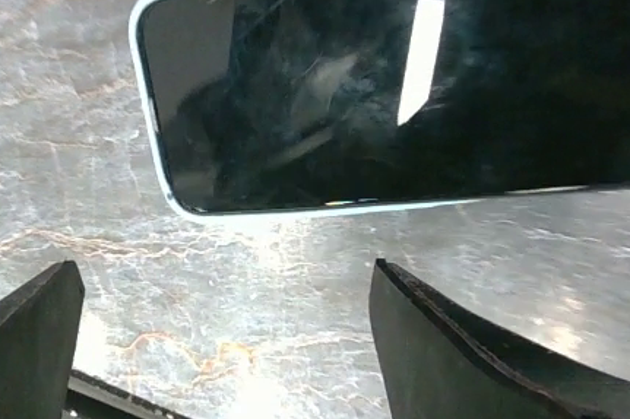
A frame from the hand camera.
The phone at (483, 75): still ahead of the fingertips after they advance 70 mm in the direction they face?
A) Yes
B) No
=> B
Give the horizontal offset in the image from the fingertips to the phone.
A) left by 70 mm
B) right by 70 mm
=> B
